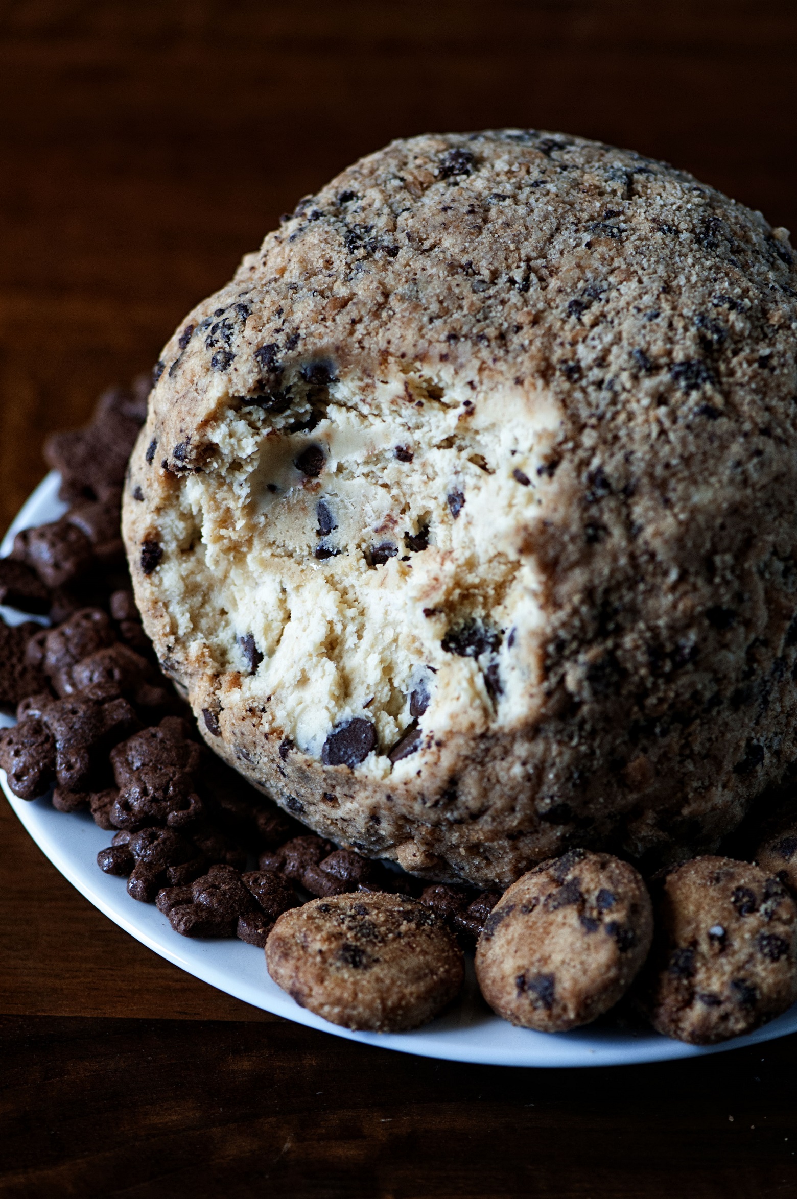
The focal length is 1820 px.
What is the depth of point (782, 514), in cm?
29.3
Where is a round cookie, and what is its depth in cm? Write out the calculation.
Pixel: (366, 962)
Opposite edges: (265, 945), (462, 976)
Size in pixels = sqrt((462 - 265)**2 + (976 - 945)**2) = 199 px
Real size ~ 3.2 cm
Distance from the camera = focal length * real size / size in pixels = 1820 * 3.2 / 199 = 29.3 cm
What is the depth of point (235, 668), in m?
0.332
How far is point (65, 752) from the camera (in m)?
0.335
